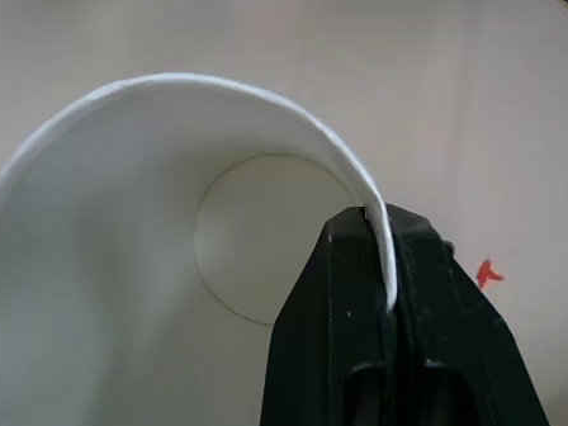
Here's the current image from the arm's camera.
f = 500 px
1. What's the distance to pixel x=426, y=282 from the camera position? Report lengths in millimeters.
Its depth is about 65 millimeters.
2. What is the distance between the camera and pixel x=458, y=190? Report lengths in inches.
I'd estimate 9.6 inches.
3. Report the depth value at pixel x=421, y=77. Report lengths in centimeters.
26.3 centimeters from the camera.
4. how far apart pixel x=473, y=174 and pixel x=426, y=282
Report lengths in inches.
Just about 7.8 inches.
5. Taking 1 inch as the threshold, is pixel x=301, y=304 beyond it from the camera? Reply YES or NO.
YES
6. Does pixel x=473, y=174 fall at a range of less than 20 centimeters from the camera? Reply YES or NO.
NO
